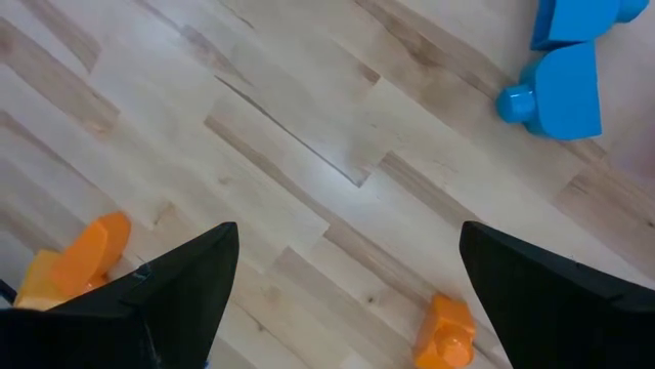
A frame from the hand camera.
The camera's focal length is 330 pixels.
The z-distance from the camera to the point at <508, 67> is 260 millimetres.
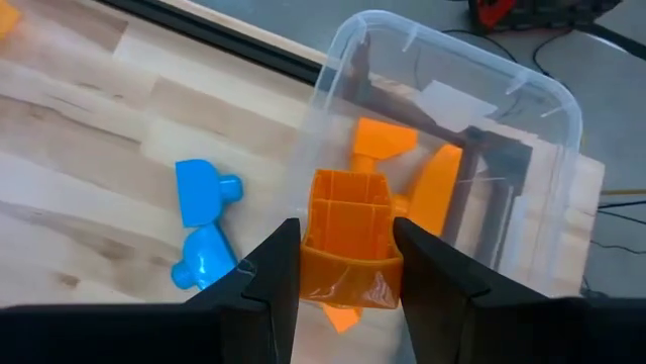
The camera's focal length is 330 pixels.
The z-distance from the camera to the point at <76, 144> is 336 millimetres.
